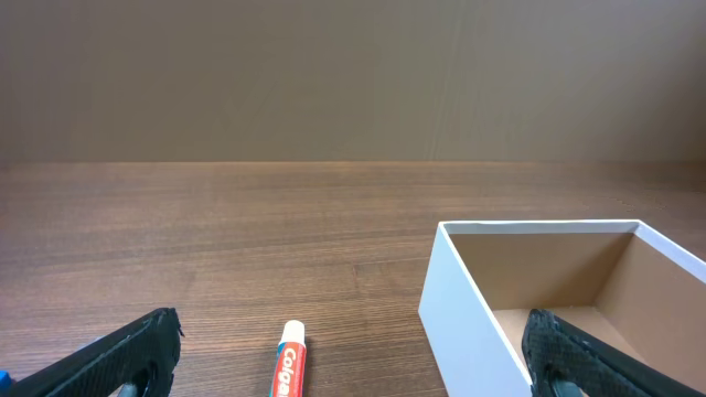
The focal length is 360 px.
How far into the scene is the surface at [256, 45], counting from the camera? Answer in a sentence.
Along the camera's viewing axis, the surface at [256, 45] is 51.3 cm out.
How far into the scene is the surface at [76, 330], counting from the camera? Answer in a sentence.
Along the camera's viewing axis, the surface at [76, 330] is 29.2 cm out.
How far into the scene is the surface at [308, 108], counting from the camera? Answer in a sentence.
Along the camera's viewing axis, the surface at [308, 108] is 57.0 cm out.
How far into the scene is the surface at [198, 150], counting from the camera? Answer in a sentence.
Along the camera's viewing axis, the surface at [198, 150] is 57.9 cm out.
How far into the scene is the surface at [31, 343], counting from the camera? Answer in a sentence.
Along the camera's viewing axis, the surface at [31, 343] is 27.9 cm out.
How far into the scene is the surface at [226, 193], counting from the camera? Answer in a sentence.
Along the camera's viewing axis, the surface at [226, 193] is 50.4 cm out.
